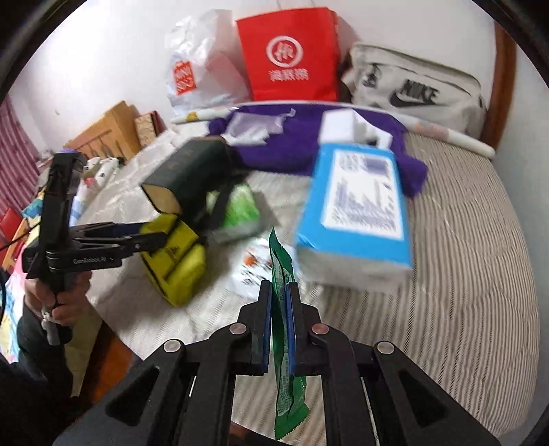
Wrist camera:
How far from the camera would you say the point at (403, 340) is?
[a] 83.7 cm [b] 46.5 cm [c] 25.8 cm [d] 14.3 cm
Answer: [d] 14.3 cm
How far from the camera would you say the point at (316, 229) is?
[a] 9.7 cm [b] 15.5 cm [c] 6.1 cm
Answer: [b] 15.5 cm
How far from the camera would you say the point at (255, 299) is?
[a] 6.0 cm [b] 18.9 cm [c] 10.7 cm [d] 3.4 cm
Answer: [b] 18.9 cm
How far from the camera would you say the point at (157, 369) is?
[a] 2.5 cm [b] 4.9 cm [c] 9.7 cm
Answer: [b] 4.9 cm
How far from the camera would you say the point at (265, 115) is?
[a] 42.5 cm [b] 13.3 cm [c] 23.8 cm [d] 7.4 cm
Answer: [a] 42.5 cm
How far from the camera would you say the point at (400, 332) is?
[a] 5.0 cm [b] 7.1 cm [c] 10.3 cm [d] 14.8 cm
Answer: [d] 14.8 cm
